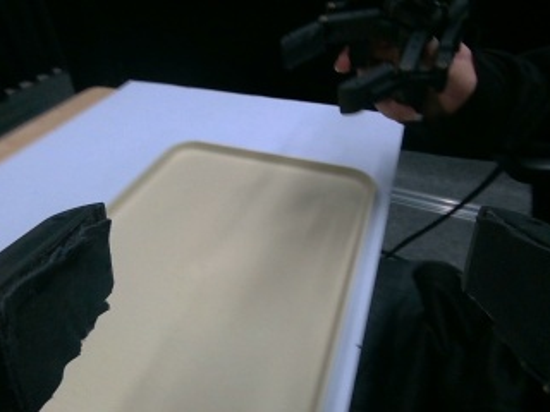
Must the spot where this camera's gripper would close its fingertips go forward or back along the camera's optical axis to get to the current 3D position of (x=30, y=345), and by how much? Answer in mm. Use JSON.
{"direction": "back", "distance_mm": 53}

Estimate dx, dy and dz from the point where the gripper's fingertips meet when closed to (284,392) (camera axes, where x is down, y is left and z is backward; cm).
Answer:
(12.1, -0.4, -14.3)

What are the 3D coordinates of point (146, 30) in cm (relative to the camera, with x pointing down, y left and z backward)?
(-58.1, 42.3, -120.1)

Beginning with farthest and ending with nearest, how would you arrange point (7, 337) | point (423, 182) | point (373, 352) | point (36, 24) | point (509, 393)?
point (36, 24), point (423, 182), point (373, 352), point (509, 393), point (7, 337)

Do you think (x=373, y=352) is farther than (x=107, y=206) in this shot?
No

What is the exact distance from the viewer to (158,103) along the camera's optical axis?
628 mm

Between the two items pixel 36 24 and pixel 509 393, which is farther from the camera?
pixel 36 24

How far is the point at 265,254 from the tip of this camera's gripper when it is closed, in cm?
24.7

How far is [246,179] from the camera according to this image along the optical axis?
1.482ft

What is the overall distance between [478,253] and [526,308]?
0.66 inches

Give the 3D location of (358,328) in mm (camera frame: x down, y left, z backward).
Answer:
(95, -64, -292)

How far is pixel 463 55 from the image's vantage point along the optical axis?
1.075 feet

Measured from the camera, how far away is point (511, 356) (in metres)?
0.25

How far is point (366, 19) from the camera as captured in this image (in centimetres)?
30.2

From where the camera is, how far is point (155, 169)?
1.507 feet

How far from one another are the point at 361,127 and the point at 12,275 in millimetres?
540

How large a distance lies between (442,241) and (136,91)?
42.09 inches

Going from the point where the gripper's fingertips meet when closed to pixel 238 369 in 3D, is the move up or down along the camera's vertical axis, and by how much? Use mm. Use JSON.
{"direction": "down", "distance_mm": 112}

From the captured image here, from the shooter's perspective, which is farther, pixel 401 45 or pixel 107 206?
pixel 107 206

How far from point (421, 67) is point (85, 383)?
327 millimetres

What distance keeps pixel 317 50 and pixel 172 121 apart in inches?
12.89

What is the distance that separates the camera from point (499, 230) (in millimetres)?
85

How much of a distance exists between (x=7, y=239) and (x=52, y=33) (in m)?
2.49

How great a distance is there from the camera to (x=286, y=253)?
0.36 meters

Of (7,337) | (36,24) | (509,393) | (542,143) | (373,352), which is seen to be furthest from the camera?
(36,24)

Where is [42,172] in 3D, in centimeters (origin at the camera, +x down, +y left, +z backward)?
(-4.4, 30.5, -46.8)

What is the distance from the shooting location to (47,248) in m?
0.07
